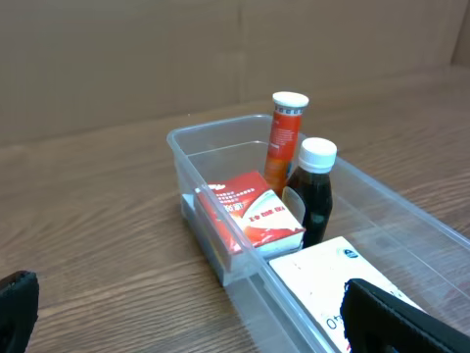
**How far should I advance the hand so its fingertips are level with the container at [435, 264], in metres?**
About 0.110m, forward only.

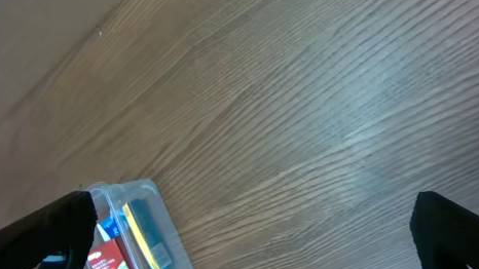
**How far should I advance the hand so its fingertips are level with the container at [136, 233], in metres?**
About 0.262m, forward only.

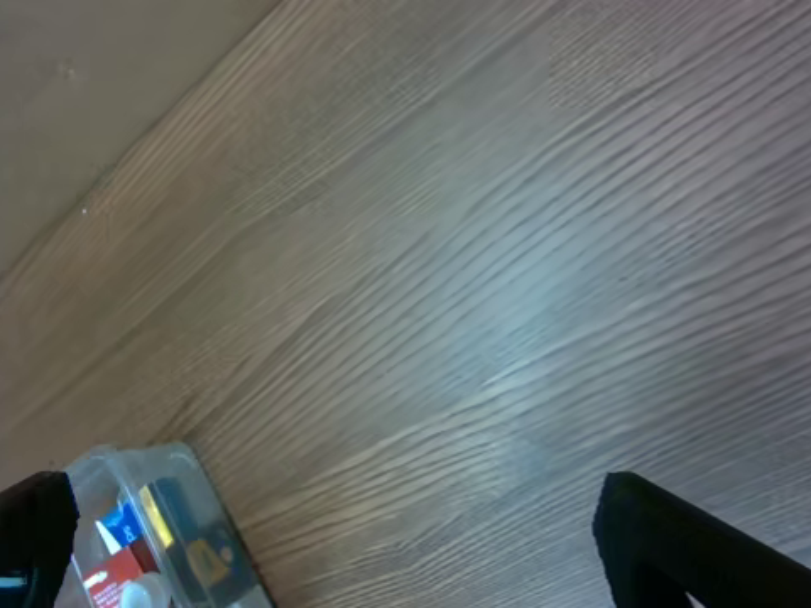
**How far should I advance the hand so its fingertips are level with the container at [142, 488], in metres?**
About 0.275m, forward only.

